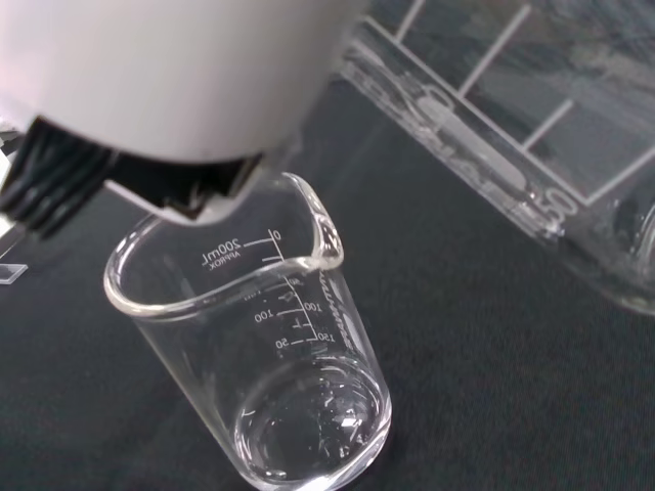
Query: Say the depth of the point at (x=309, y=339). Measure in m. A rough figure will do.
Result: Somewhere near 0.25 m.
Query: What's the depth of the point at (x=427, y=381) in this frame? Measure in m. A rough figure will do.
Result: It's roughly 0.24 m from the lens.
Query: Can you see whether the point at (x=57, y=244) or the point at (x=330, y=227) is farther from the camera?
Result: The point at (x=57, y=244) sits farther back.
